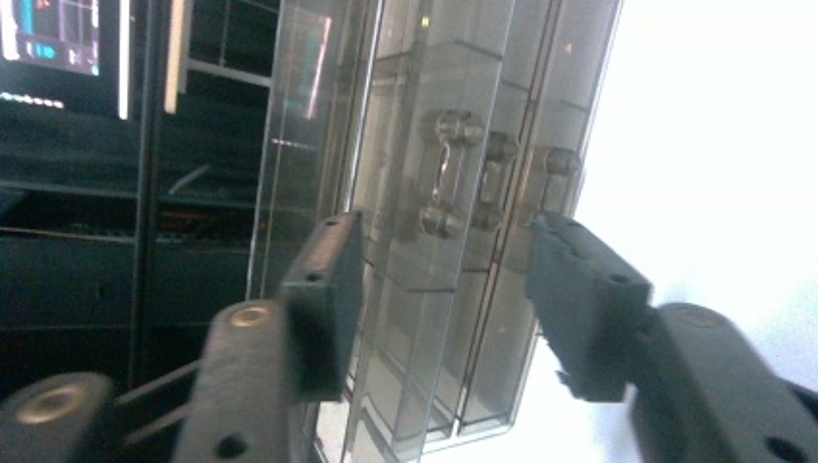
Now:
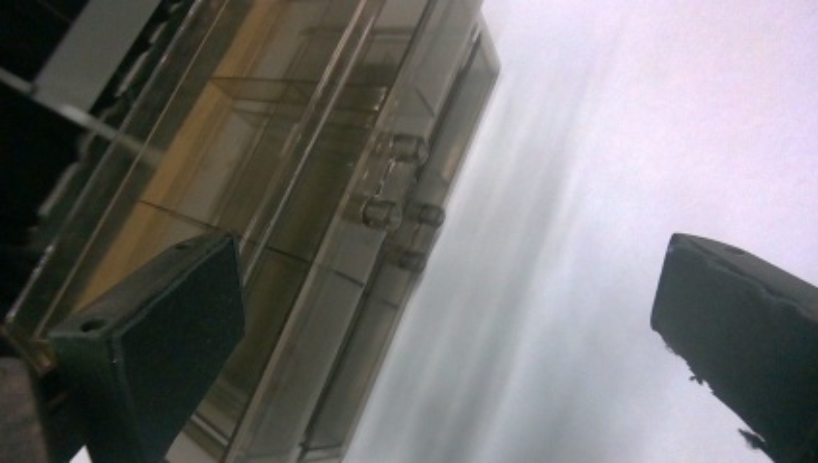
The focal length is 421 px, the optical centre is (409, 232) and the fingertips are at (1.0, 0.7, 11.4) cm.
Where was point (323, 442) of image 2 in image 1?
[483, 415]
